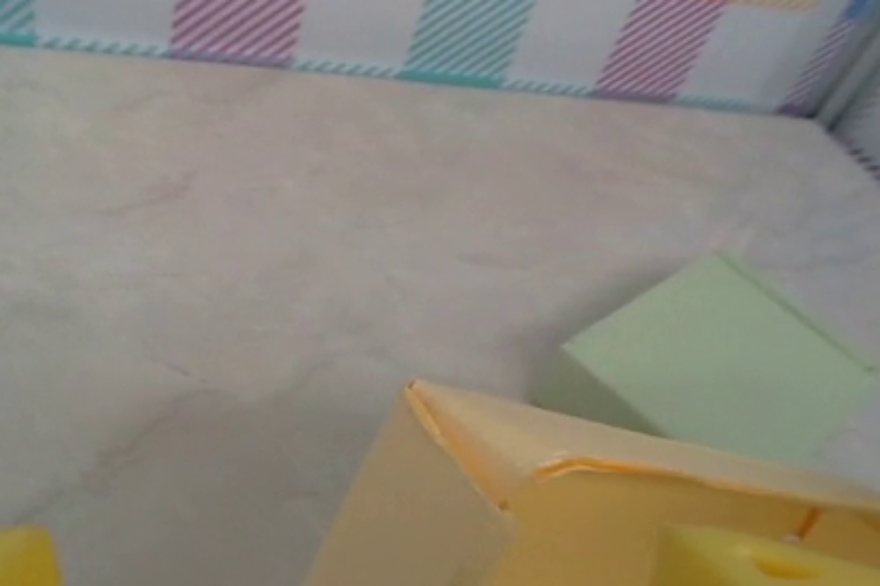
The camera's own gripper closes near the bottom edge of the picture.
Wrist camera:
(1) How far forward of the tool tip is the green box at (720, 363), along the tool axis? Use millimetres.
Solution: Approximately 267 mm.
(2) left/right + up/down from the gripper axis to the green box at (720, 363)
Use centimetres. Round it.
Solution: Shift 18 cm right and 15 cm down.
